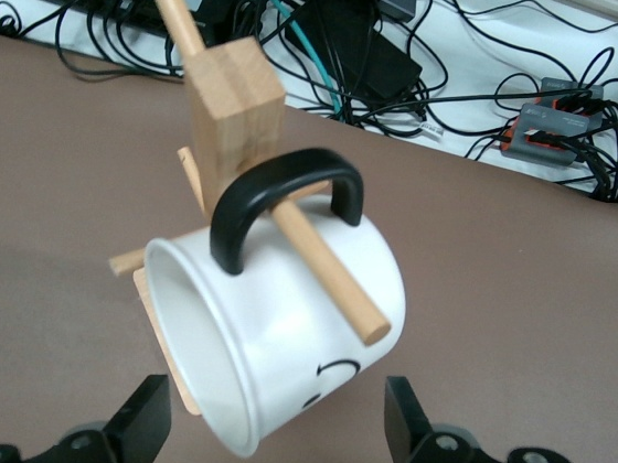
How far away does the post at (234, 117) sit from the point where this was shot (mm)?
130mm

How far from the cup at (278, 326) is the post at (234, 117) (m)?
0.072m

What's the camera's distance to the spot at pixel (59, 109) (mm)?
502mm

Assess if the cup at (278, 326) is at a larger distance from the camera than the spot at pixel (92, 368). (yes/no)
No

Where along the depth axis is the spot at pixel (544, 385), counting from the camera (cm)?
46.4cm

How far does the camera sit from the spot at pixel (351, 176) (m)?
0.158m

